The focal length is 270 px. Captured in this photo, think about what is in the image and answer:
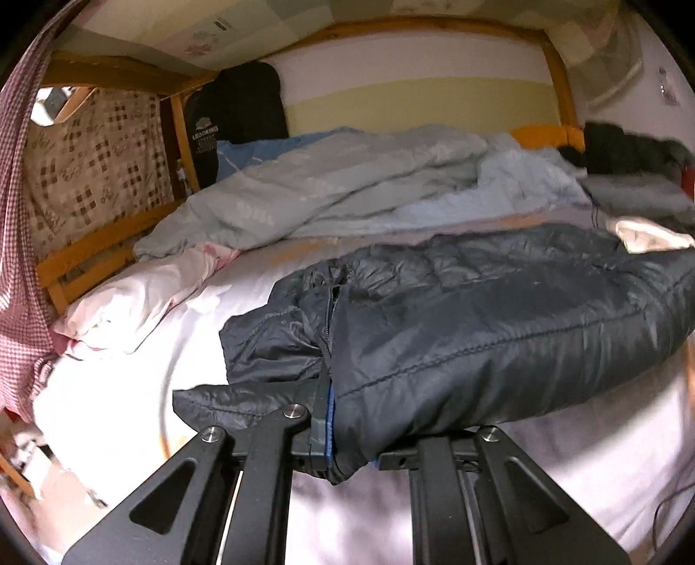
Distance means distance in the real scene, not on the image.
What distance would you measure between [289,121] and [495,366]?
128.9 cm

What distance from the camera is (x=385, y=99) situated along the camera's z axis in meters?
0.966

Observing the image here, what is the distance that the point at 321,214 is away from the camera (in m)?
0.751

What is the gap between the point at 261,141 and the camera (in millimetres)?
1029

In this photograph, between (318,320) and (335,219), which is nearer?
(318,320)

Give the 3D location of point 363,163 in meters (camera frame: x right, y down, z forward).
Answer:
(0.054, -0.381, 0.739)

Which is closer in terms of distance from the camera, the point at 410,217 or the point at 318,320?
the point at 318,320

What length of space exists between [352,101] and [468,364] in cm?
125.4

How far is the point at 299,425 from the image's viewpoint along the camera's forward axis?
7.7 centimetres

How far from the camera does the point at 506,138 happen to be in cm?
76.4

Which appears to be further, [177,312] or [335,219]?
[335,219]

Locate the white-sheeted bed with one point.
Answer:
(121,413)

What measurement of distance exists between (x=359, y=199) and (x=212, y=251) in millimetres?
458

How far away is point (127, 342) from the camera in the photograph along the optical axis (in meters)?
0.364

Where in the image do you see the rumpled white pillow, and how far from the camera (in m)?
[143, 299], 0.436 m

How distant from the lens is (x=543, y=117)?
2.880ft

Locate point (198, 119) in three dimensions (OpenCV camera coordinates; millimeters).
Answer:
(-712, -826, 953)

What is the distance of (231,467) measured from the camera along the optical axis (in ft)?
0.210

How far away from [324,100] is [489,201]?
0.871 m
